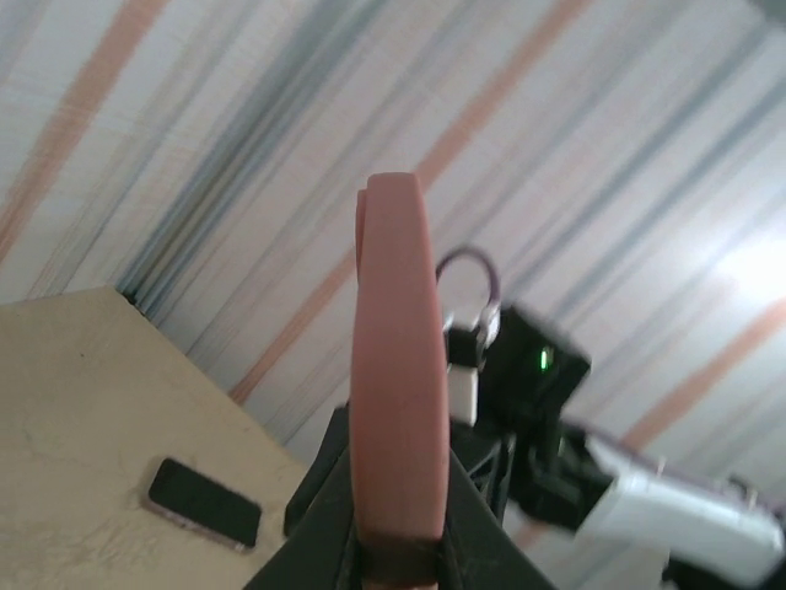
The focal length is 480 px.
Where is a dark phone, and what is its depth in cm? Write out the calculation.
Position in the image: (181, 494)
Opposite edges: (154, 480), (257, 532)
Size in the image = sqrt((257 - 154)^2 + (532 - 480)^2) = 115 px
Actual size ≈ 14.3 cm
Distance = focal length * actual size / size in the image = 480 * 14.3 / 115 = 59.7 cm
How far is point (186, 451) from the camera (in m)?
0.634
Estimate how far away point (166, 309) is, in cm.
85.5
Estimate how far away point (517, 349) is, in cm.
32.6
